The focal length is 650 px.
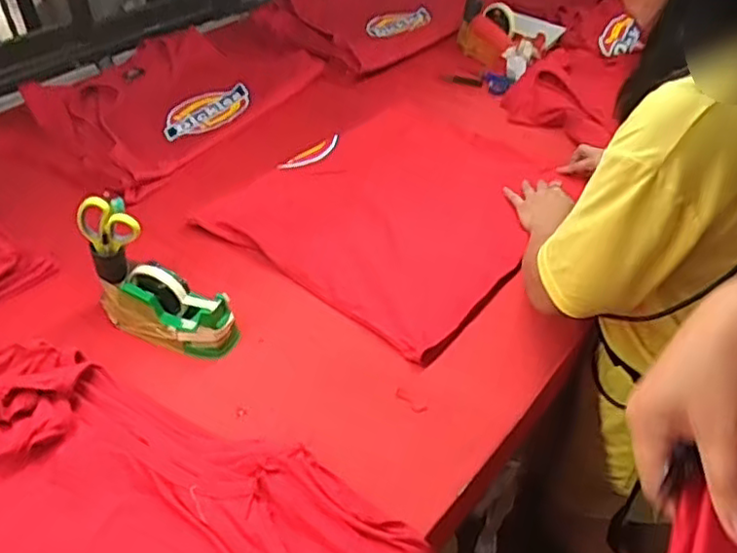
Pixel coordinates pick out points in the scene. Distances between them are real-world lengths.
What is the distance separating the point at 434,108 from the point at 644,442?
1032 millimetres

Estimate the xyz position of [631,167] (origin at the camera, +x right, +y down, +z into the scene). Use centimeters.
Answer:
(24.9, -10.3, 61.8)

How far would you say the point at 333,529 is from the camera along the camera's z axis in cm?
63.7

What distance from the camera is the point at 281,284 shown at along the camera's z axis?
91.5 centimetres

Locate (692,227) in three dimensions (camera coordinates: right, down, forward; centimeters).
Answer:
(30.7, -4.7, 61.6)

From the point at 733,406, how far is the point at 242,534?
456mm

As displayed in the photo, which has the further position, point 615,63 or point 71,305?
point 615,63

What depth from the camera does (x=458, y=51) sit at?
4.631ft

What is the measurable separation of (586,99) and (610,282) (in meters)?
0.65

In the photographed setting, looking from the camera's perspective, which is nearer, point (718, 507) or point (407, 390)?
point (718, 507)

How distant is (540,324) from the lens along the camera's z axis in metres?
0.89

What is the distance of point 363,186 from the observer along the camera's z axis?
1.10 meters

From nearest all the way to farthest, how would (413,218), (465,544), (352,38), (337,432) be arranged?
(337,432) < (413,218) < (465,544) < (352,38)

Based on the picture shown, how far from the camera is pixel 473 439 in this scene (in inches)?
29.19

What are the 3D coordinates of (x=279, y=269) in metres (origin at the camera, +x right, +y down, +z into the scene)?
(-0.128, -0.011, 0.942)

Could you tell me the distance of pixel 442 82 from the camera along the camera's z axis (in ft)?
4.57

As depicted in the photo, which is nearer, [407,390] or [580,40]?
[407,390]

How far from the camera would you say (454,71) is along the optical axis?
1.43 m

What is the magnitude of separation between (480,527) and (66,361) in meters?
0.80

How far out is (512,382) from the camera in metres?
0.82

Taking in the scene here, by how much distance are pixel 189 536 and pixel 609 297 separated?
49.6 cm

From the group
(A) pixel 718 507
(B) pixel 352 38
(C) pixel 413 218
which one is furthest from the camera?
(B) pixel 352 38

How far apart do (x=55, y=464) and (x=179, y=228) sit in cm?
42.0
